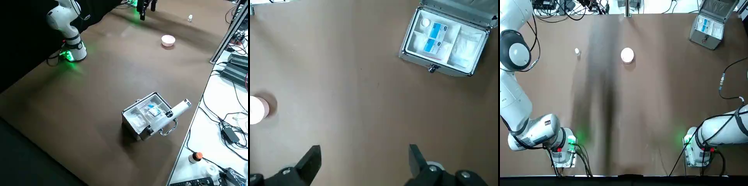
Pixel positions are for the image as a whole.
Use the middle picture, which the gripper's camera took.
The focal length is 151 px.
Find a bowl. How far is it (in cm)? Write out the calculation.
Position in the image: (256, 110)
Edge pixels: (259, 97), (259, 121)
Apparent size = 121 - 97 = 24 px
Actual size: about 10.4 cm
Distance = focal length * actual size / apparent size = 151 * 10.4 / 24 = 65.4 cm
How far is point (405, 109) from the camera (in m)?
0.627
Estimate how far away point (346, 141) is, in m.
0.653
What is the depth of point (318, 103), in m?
0.643
